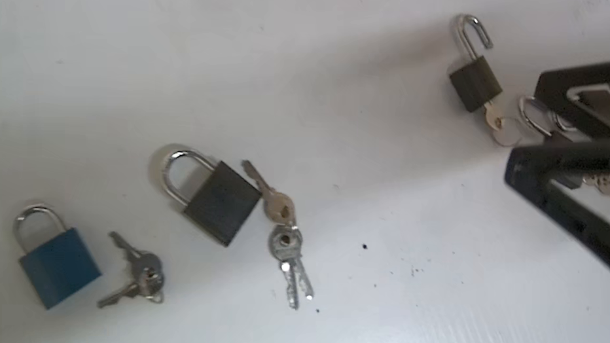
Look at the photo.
The blue padlock @ 61,268 — how long is it in cm?
around 4.4 centimeters
Camera-to-key @ 287,238 range in cm?
Somewhere near 23.9 centimeters.
whats closer to the camera the black padlock @ 222,203 or the black lock @ 475,82
The black padlock is nearer the lens.
